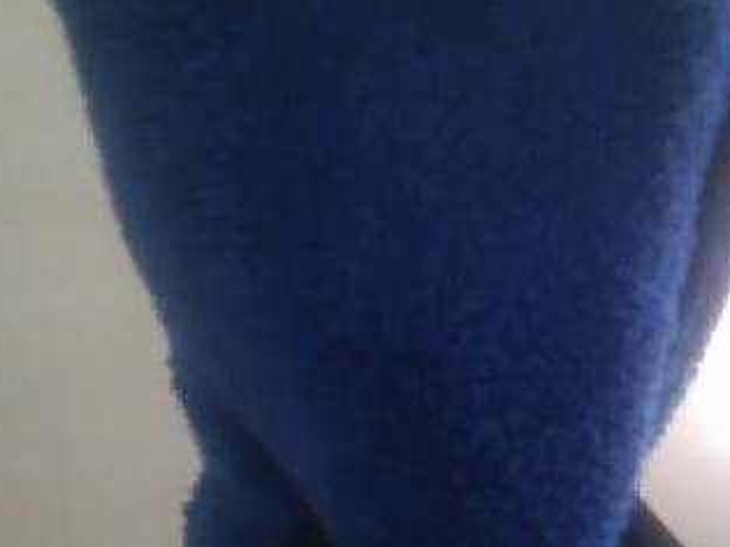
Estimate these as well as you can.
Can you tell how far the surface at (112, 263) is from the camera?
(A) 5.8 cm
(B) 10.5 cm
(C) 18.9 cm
C

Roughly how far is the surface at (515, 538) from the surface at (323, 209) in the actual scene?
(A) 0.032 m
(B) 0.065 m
A

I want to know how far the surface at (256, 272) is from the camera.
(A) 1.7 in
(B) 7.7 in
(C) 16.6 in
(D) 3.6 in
D

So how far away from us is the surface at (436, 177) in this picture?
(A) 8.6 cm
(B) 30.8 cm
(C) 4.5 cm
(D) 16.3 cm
A

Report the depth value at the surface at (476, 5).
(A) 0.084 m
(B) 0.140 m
A

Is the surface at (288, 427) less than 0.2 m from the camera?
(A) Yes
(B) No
A

